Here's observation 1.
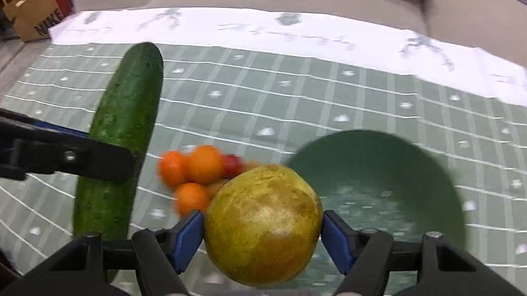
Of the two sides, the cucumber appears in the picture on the left.
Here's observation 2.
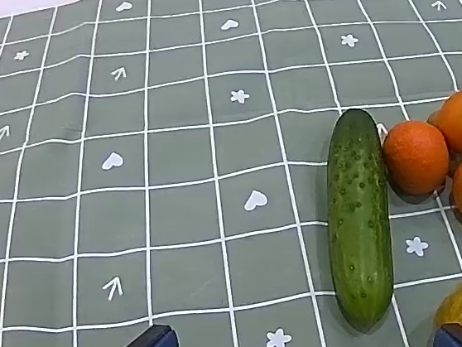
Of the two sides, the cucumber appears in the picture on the right.
